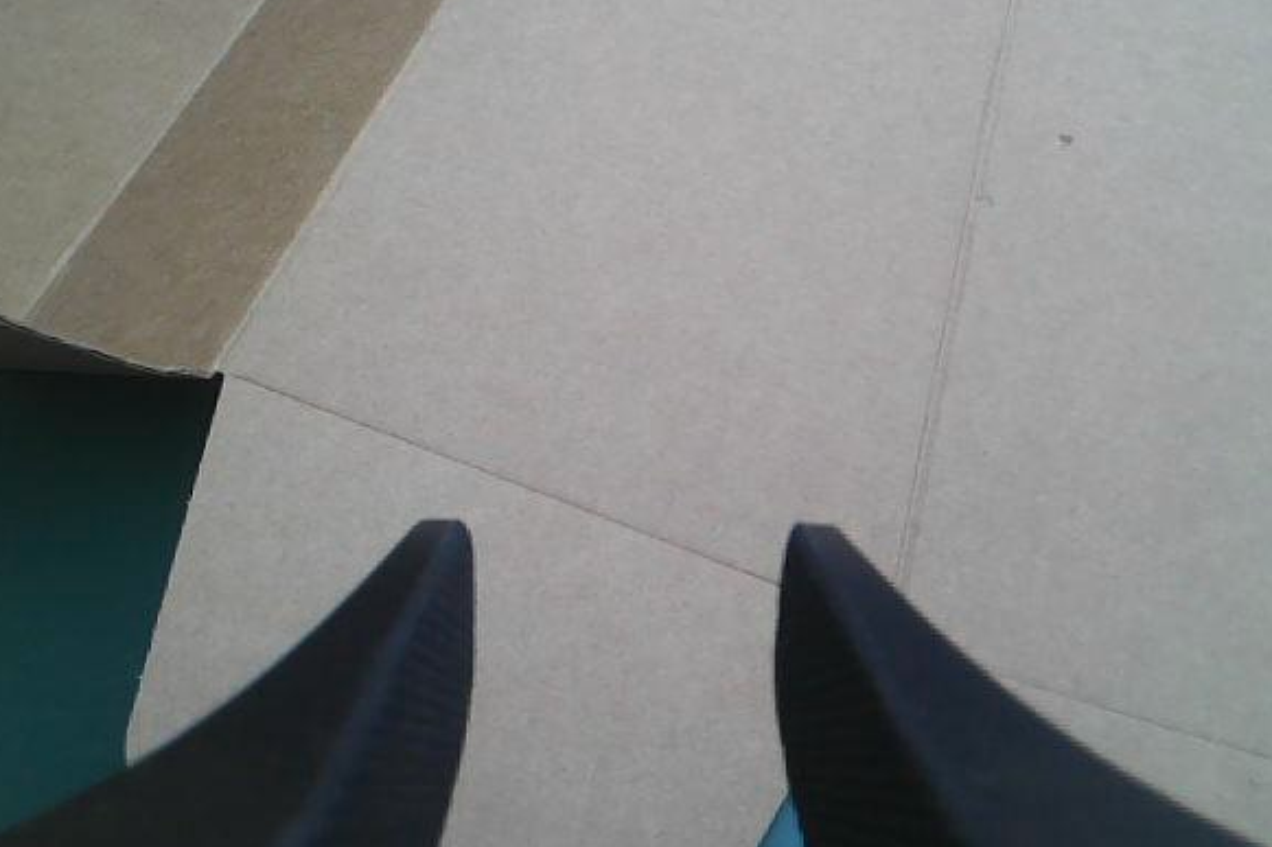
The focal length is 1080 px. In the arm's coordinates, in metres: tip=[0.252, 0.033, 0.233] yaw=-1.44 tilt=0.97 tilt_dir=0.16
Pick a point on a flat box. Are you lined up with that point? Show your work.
Flat box: at (684, 169)
Going straight down, the gripper lands at: (643, 840)
Gap right in the image ~ 0.015 m
Gap up in the image ~ 0.203 m
Image right, in the arm's axes = (cos(yaw), sin(yaw)) = (cos(-1.44), sin(-1.44)) = (0.130, -0.991)
Image up, in the arm's axes = (-sin(yaw), cos(yaw)) = (0.991, 0.130)
Move = gap right * image right + gap up * image up = 0.015 * (0.130, -0.991) + 0.203 * (0.991, 0.130) = (0.203, 0.012) m
New position = tip + move = (0.252, 0.033) + (0.203, 0.012) = (0.455, 0.045) m
Length of the move = sqrt(0.203**2 + 0.012**2) = 0.203 m
Lined up (within 0.02 m)? 0.203 >= 0.02, so no
